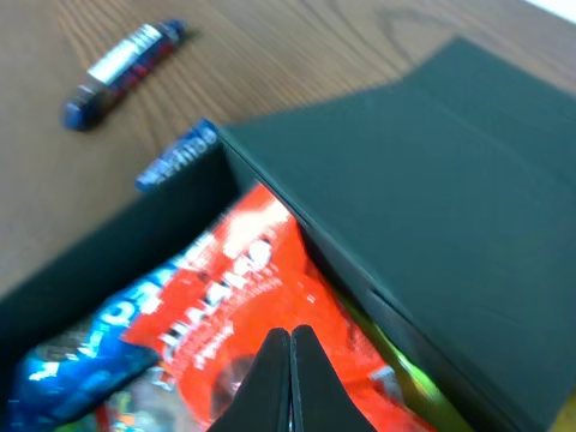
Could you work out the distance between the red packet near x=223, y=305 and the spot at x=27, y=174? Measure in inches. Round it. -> 10
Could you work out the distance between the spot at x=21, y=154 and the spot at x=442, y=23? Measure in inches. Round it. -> 16
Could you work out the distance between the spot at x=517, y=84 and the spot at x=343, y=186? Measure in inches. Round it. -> 8
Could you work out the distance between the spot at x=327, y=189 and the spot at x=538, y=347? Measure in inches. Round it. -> 5
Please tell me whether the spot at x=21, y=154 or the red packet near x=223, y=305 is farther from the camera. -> spot at x=21, y=154
